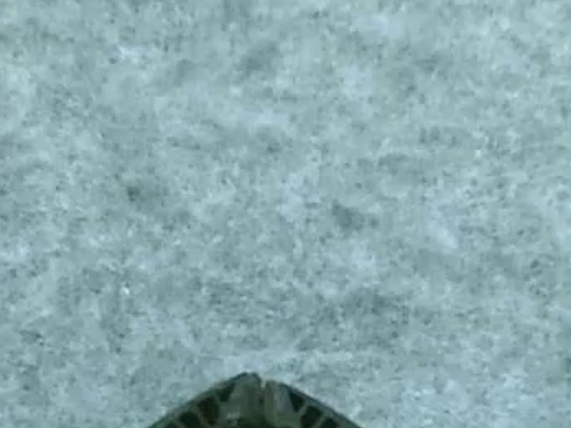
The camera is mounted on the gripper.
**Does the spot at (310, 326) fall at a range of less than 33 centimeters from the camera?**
yes

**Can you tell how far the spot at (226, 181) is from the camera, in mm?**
I'd say 144 millimeters.

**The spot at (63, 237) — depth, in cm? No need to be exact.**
Maybe 14 centimeters.

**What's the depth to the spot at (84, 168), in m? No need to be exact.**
0.15 meters.

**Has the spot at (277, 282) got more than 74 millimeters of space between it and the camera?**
yes

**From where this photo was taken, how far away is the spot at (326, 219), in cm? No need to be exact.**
That's 14 centimeters.

